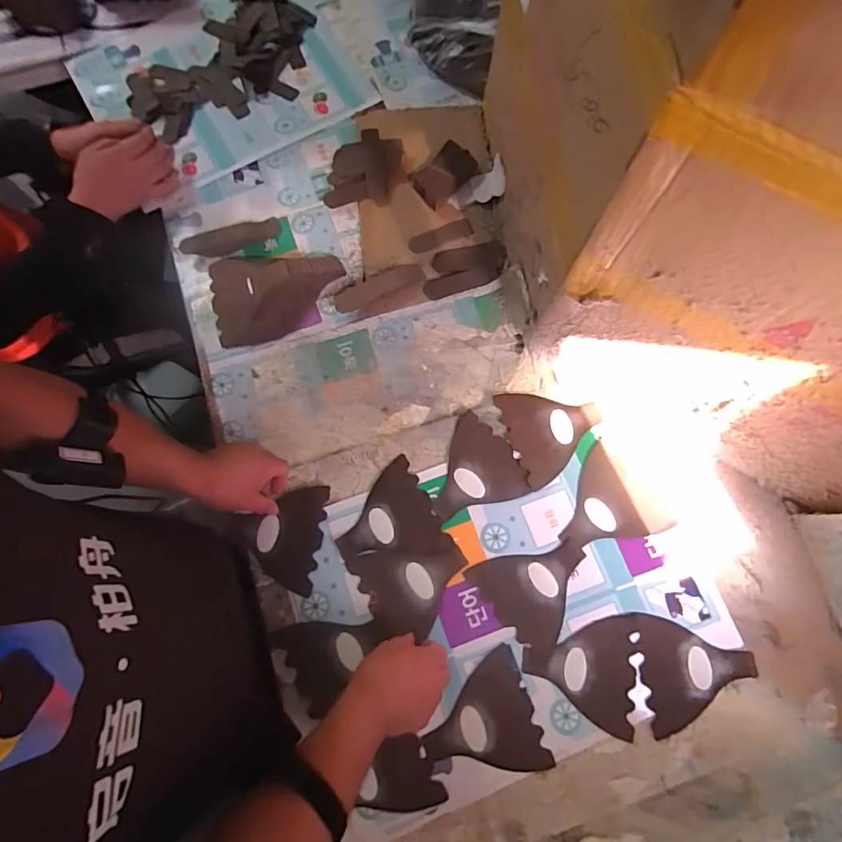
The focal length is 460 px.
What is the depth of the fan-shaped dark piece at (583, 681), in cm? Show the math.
Endpoints: (624, 615), (624, 741)
Actual size ≈ 15.6 cm
Size in pixels = 741 − 615 = 126 px
Depth = focal length × actual size / size in pixels = 460 × 15.6 / 126 = 57.0 cm
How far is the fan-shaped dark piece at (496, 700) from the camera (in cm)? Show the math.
Endpoints: (424, 753), (552, 753)
Actual size ≈ 15.5 cm
Size in pixels = 552 − 424 = 128 px
Depth = focal length × actual size / size in pixels = 460 × 15.5 / 128 = 55.7 cm
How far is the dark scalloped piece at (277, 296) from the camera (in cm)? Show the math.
Endpoints: (210, 289), (345, 274)
Actual size ≈ 20.7 cm
Size in pixels = √((345 − 210)² + (289 − 274)²) = 136 px
Depth = focal length × actual size / size in pixels = 460 × 20.7 / 136 = 70.0 cm
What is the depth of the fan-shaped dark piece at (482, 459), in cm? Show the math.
Endpoints: (467, 411), (467, 507)
Actual size ≈ 13.4 cm
Size in pixels = 507 − 411 = 96 px
Depth = focal length × actual size / size in pixels = 460 × 13.4 / 96 = 64.2 cm
